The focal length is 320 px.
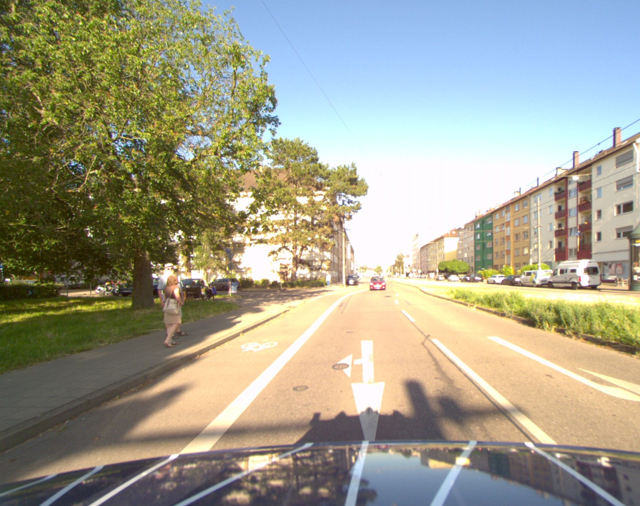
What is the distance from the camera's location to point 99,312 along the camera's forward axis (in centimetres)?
1472

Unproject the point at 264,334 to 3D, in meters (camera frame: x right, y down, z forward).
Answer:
(-1.53, 2.42, 9.48)

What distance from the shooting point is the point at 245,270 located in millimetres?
54855

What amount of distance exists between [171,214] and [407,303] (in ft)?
37.9

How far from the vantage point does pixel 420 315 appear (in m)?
11.9

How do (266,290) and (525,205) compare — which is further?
(525,205)

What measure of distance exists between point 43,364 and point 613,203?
159ft

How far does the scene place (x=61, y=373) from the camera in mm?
5880

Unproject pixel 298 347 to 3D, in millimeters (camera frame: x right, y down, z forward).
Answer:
(-464, 2266, 7521)

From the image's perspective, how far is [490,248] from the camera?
69846 mm

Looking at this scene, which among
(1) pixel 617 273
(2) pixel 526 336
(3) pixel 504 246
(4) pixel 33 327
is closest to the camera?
(2) pixel 526 336

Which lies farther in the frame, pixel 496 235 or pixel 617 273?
pixel 496 235

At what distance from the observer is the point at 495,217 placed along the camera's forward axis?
67254mm

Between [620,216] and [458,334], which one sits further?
[620,216]

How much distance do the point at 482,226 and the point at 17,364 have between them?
83.3m

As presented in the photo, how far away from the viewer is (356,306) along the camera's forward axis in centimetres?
1625

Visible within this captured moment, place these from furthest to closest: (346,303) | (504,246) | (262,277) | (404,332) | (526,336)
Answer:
(504,246)
(262,277)
(346,303)
(404,332)
(526,336)

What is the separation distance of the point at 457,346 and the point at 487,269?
6441 centimetres

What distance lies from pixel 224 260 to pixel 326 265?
1687 centimetres

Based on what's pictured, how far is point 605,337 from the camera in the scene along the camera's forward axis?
219 inches

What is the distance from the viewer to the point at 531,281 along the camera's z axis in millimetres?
34824

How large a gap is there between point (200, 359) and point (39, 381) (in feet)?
7.68

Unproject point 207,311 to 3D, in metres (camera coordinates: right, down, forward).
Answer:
(-4.48, 2.47, 13.77)
